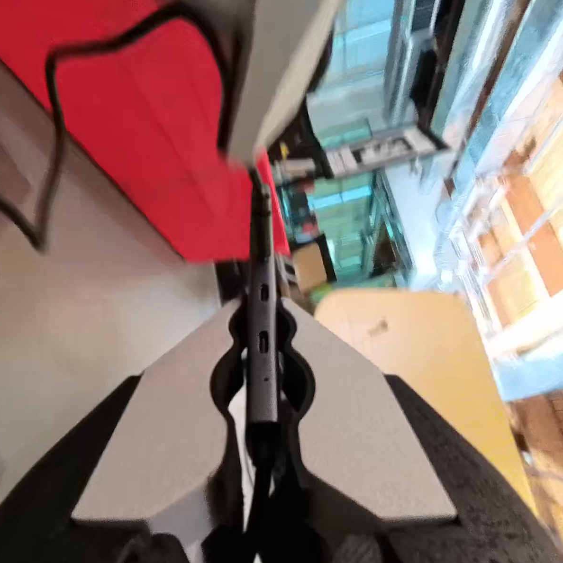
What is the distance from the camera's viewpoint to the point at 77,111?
210 millimetres

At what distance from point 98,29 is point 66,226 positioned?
0.09 meters

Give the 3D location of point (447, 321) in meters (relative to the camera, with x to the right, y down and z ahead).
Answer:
(0.204, 0.056, 0.477)

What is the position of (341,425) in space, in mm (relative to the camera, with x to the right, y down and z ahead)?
(13, 31, 77)

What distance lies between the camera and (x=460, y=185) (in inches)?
188.38

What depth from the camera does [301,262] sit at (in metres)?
3.04

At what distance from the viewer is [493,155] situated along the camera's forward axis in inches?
166.99

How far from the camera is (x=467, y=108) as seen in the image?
459.1 cm

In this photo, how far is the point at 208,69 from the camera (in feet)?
0.65

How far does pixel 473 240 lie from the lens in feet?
17.01

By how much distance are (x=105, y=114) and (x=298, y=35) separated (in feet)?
0.56

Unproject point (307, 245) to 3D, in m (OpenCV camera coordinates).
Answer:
(0.194, -0.230, 3.076)

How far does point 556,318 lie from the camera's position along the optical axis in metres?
3.44

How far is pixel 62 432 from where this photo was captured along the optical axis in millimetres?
146
